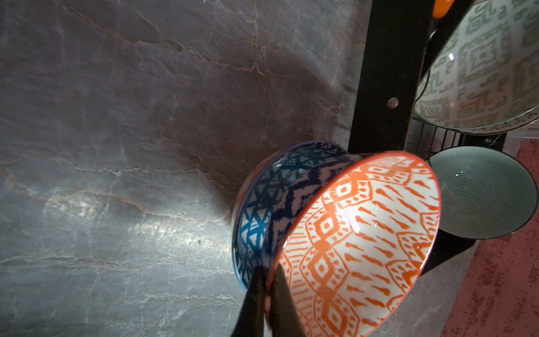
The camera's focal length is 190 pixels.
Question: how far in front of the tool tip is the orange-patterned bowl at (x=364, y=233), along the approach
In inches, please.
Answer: ~2 inches

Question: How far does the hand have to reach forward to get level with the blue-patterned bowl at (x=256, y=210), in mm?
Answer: ~22 millimetres

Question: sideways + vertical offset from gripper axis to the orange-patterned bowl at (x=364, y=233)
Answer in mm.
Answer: Right by 77 millimetres / down by 21 millimetres

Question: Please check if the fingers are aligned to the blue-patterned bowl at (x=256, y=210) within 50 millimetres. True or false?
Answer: True

